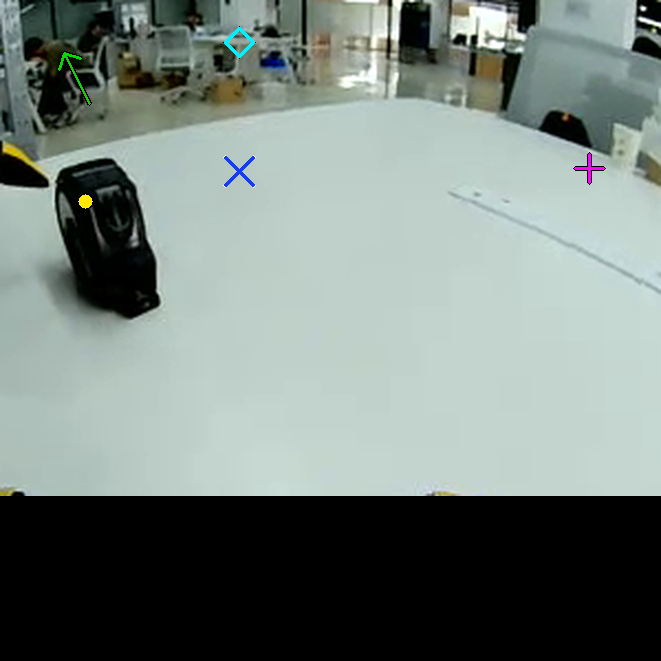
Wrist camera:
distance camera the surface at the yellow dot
I'd estimate 25.6 centimetres.

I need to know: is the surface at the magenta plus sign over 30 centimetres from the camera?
Yes.

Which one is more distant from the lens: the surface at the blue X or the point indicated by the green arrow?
The more distant is the point indicated by the green arrow.

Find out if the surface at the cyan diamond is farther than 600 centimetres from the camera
No.

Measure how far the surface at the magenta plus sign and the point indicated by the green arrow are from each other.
I'd say 370.3 centimetres.

